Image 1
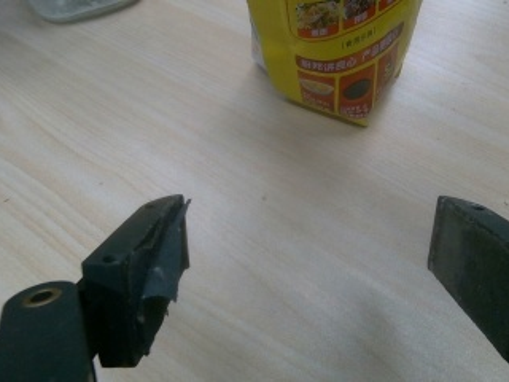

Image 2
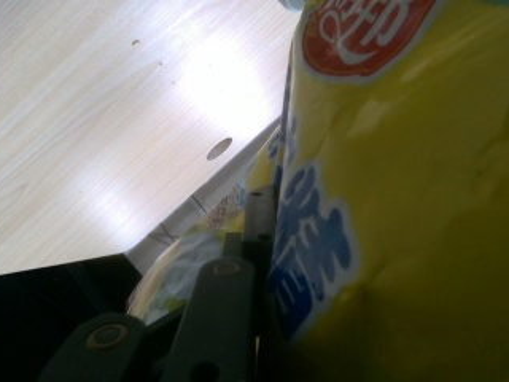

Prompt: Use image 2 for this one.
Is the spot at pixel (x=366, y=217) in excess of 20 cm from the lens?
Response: no

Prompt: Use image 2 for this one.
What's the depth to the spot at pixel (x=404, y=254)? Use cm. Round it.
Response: around 6 cm

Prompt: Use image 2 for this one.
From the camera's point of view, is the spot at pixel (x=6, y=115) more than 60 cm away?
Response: no

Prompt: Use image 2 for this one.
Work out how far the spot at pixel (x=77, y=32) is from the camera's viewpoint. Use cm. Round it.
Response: around 22 cm

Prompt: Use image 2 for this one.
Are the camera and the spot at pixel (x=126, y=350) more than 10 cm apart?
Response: no

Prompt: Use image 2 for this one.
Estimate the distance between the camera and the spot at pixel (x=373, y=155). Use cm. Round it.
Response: around 7 cm

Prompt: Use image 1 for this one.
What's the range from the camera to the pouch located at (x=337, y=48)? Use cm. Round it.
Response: around 13 cm

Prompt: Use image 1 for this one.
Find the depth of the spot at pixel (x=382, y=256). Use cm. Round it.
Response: around 14 cm

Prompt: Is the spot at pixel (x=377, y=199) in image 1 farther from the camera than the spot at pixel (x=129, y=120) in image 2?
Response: no

